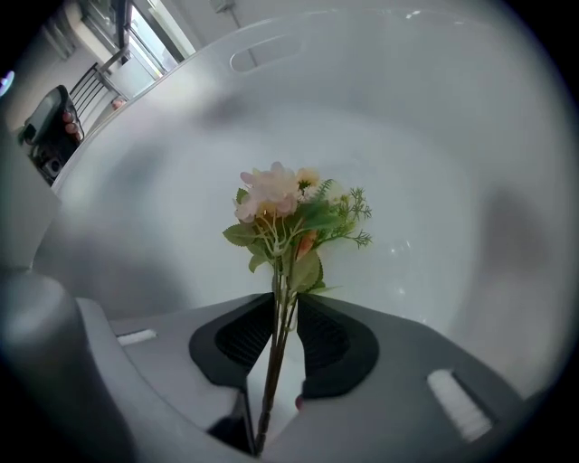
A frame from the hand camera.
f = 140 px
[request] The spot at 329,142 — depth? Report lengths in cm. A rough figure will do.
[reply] 30
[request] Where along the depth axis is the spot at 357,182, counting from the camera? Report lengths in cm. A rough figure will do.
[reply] 29
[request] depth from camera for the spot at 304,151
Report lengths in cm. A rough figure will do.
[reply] 30
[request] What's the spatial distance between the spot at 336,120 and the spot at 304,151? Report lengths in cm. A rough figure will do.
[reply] 15
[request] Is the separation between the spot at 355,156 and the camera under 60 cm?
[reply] Yes
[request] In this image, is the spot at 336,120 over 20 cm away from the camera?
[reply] Yes
